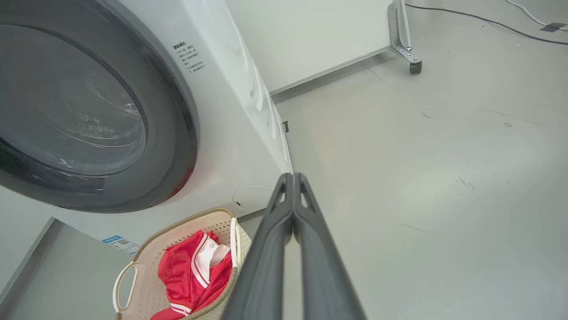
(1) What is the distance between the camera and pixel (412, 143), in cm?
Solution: About 53.4 centimetres.
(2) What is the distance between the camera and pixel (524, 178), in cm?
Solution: About 37.7 centimetres.
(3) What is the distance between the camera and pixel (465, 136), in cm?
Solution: About 48.8 centimetres.
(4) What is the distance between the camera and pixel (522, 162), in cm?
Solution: About 39.8 centimetres.
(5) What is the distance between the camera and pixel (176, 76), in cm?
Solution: About 30.3 centimetres.
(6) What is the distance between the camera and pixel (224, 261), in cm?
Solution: About 44.0 centimetres.
